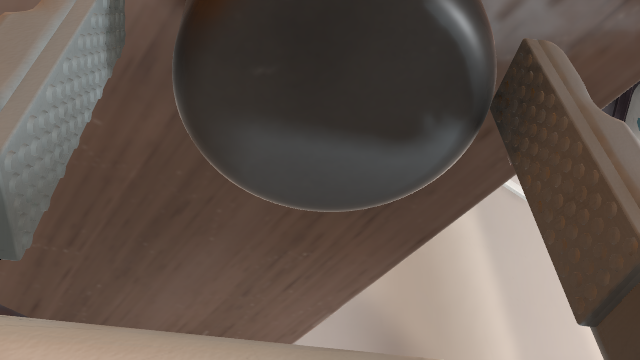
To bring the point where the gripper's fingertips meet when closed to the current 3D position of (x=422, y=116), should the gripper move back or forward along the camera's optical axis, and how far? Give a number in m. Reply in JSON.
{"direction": "back", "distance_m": 0.024}

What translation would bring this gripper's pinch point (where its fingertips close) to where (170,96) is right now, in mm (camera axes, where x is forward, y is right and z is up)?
(50, -52, -7)

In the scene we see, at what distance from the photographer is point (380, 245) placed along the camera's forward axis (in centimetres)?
24.6

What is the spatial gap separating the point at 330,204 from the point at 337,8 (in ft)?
0.164

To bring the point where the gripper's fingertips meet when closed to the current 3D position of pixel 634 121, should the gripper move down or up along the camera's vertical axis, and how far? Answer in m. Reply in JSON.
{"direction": "up", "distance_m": 0.048}

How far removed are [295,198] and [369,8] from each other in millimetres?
50

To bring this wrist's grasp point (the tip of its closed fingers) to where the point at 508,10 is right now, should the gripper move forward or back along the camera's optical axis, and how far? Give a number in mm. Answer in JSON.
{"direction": "forward", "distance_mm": 31}

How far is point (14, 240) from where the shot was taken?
0.281ft

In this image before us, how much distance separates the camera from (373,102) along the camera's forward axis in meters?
0.115

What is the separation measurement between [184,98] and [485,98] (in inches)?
2.44

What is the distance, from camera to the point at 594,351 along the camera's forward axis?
0.950 m

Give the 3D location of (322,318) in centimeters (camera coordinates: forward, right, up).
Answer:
(28.3, 0.1, -6.9)

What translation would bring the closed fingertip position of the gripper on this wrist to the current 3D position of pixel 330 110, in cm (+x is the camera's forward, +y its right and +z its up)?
(-2.6, 0.1, -2.1)

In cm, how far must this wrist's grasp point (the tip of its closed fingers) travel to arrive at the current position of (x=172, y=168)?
9.7

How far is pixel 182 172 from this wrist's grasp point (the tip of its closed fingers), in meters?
0.097

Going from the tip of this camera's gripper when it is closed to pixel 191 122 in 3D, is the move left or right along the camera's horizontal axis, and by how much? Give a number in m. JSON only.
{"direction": "left", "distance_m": 0.028}

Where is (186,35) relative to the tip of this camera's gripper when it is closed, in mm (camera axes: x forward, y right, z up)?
(-34, -27, -8)

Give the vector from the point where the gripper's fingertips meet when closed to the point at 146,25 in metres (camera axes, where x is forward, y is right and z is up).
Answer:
(0.033, -0.055, 0.012)

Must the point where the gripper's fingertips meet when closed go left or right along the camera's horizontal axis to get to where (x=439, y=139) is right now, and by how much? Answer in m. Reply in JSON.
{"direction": "right", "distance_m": 0.025}

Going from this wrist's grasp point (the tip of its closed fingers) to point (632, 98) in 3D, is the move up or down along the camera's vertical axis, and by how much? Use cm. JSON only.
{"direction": "up", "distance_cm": 8.1}
